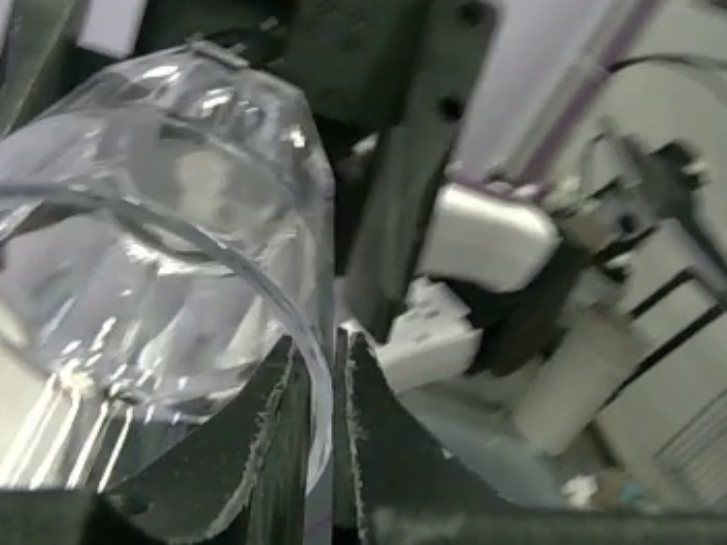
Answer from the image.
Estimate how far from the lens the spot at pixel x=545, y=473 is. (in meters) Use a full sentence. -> The spot at pixel x=545, y=473 appears at a camera distance of 0.94 m.
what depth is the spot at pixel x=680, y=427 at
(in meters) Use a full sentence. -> The camera sees the spot at pixel x=680, y=427 at a depth of 2.46 m.
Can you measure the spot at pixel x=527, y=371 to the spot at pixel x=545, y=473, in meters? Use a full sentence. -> The distance from the spot at pixel x=527, y=371 to the spot at pixel x=545, y=473 is 0.14 m.
